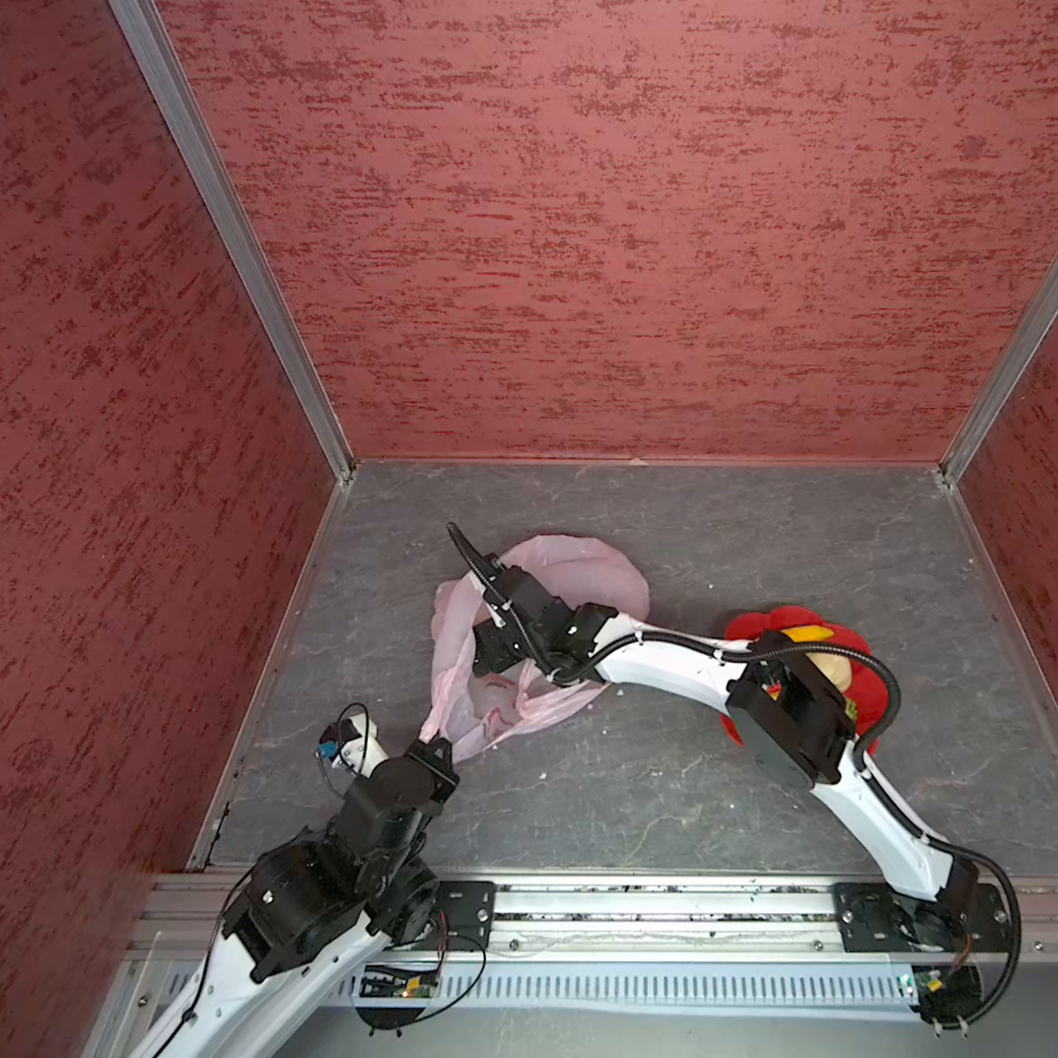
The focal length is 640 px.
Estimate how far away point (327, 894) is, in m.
0.530
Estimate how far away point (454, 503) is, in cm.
117.8
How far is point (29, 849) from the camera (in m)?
0.609
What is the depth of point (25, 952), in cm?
60.6
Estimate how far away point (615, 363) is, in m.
1.090
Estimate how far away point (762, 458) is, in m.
1.274
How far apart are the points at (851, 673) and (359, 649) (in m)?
0.736
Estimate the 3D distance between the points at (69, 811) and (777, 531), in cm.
101.8
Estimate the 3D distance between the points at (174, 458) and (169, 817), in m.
0.452
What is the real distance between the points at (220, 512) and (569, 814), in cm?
63.9
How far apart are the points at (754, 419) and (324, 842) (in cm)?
93.6
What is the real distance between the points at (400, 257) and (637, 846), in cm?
88.6
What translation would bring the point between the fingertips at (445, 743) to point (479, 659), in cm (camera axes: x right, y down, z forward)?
2.6, -8.9, 6.5
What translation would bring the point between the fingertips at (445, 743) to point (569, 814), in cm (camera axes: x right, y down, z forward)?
14.7, 11.2, 5.7
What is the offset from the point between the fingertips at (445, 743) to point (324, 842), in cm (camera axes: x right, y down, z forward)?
-5.1, 1.7, -20.8
